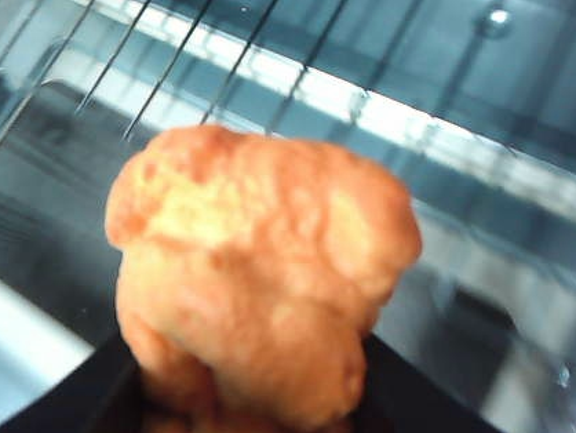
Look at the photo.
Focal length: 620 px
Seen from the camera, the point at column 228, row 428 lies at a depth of nine centimetres.
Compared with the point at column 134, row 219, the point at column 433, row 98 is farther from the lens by sixteen centimetres.
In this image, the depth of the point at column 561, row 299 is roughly twenty-four centimetres.
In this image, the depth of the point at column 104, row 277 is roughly twenty-eight centimetres.
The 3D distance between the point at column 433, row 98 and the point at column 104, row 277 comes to sixteen centimetres.
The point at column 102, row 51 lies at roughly thirty-two centimetres from the camera.
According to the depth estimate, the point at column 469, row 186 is twenty-five centimetres from the camera.
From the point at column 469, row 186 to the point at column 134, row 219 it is eighteen centimetres.
